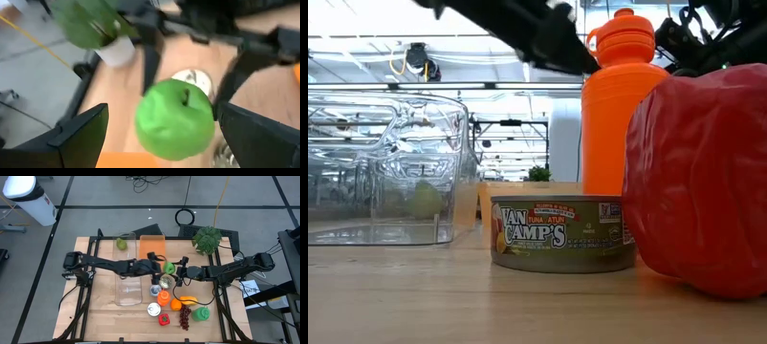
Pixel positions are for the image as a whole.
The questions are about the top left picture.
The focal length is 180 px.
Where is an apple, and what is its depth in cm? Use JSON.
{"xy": [175, 119], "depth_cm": 14.1}
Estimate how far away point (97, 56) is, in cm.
54.3
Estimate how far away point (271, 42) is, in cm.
15.5
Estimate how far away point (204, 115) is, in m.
0.145
